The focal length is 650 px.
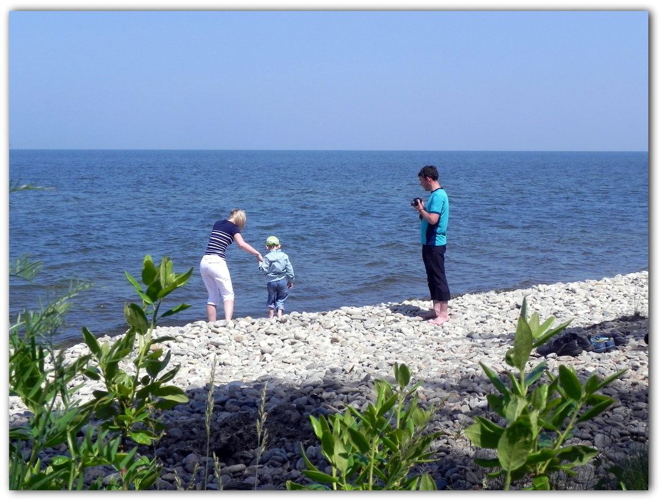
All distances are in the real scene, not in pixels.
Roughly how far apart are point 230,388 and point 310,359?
181 cm

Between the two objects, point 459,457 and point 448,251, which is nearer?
point 459,457

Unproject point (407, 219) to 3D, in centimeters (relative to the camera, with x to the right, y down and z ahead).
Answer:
(306, -127, 2575)

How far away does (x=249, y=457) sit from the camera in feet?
13.0

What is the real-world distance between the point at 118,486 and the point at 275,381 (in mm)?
2971

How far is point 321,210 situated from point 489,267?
596 inches

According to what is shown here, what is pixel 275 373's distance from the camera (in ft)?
20.1

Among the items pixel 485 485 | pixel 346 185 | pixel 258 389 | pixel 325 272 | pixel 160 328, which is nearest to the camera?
pixel 485 485

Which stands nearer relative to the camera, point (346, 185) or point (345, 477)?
point (345, 477)

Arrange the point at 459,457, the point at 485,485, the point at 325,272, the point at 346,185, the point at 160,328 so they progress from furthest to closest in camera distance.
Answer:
the point at 346,185
the point at 325,272
the point at 160,328
the point at 459,457
the point at 485,485

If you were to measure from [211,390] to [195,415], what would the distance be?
2.47 meters

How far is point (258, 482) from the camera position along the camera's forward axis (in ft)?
12.0

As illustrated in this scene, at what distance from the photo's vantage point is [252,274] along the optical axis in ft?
46.6

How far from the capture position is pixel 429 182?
26.3 ft

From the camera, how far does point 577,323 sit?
848 cm

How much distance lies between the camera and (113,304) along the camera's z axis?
10.8 meters

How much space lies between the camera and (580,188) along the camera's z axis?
41.8 m

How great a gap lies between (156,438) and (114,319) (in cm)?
763

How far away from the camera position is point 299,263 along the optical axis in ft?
53.0

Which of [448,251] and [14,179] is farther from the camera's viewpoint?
[448,251]

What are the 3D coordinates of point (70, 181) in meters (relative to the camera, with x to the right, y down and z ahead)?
(-19.70, -5.26, 48.91)

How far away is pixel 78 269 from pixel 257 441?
1114 centimetres

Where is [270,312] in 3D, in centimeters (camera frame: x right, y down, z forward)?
(-91, 92, 973)
